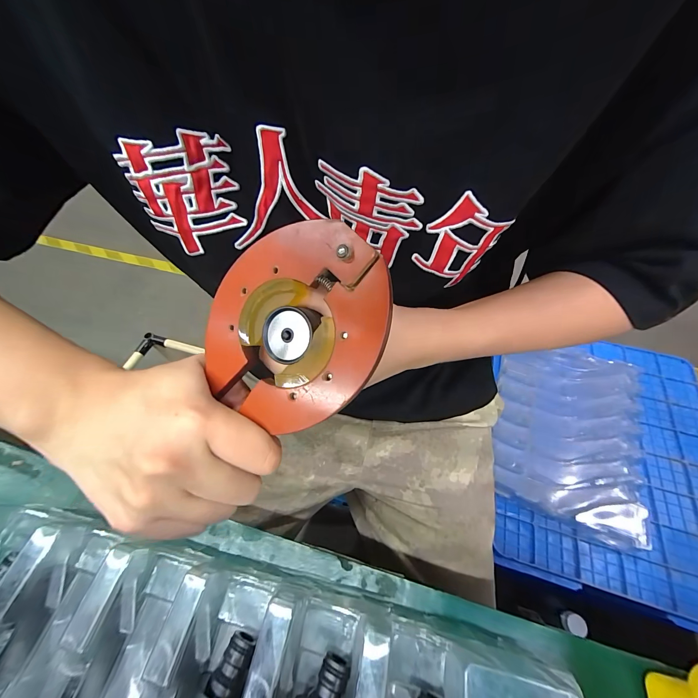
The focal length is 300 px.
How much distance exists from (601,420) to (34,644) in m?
0.876

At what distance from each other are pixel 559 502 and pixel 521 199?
0.635 meters

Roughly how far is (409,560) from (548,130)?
1.422 feet

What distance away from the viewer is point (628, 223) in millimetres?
193

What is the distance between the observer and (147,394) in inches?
6.31

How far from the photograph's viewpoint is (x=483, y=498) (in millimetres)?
376

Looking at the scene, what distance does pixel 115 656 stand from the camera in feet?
0.585

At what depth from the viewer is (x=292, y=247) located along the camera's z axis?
0.160 m

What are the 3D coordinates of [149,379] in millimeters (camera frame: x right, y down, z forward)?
(-114, 17, 172)

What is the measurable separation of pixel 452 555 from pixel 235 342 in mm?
352

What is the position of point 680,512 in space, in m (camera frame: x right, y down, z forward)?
(0.641, 0.316, 0.581)

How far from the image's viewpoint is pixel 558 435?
655mm

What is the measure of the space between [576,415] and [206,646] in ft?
2.422

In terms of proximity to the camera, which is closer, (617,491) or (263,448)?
(263,448)

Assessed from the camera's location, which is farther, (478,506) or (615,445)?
(615,445)

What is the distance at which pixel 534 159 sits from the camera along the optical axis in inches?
7.37

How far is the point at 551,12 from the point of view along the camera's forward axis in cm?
16.2

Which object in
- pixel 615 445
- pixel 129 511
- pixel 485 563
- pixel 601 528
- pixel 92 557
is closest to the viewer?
pixel 129 511

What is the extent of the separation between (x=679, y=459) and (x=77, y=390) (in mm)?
976

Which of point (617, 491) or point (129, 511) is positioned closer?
point (129, 511)

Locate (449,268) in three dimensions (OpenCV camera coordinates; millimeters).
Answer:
(77, -62, 232)

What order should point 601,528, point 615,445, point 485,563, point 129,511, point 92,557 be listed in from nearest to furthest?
1. point 129,511
2. point 92,557
3. point 485,563
4. point 601,528
5. point 615,445

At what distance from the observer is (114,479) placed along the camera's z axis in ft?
0.483
